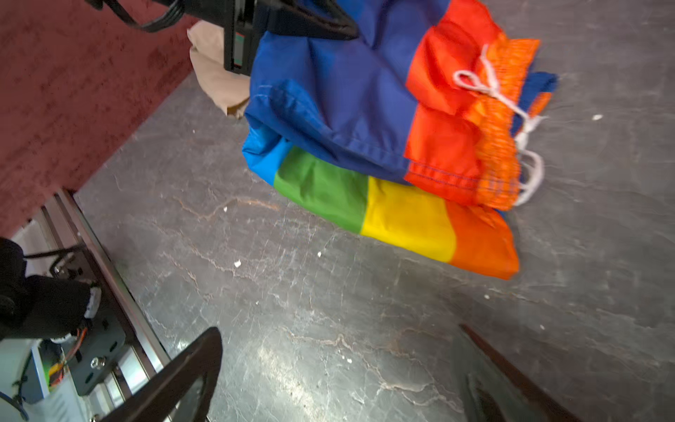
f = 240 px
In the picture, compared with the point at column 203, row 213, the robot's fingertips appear lower.
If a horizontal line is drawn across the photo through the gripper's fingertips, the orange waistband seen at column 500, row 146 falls above it.
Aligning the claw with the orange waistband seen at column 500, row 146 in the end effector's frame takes 0.140 m to the right and 0.041 m up.
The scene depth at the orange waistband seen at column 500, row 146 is 0.195 m.
